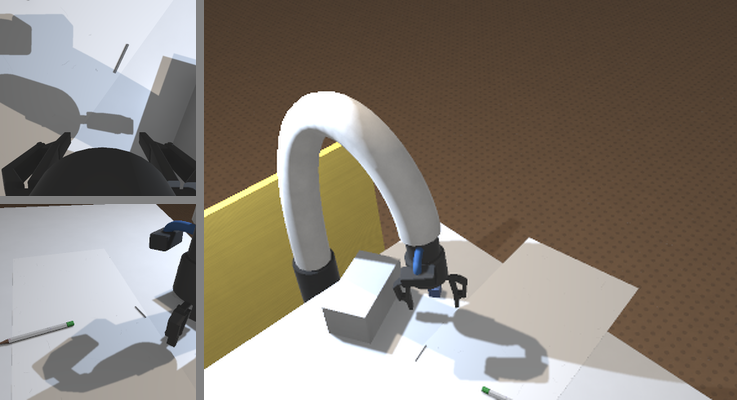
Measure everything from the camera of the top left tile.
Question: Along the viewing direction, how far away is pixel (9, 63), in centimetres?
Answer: 17.1 cm

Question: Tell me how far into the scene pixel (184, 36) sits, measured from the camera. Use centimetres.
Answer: 13.8 cm

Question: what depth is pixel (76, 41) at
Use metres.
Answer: 0.155 m

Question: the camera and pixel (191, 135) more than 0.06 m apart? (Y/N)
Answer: Y

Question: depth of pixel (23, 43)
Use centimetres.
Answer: 16.5 cm

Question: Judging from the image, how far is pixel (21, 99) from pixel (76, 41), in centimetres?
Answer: 11.2 cm

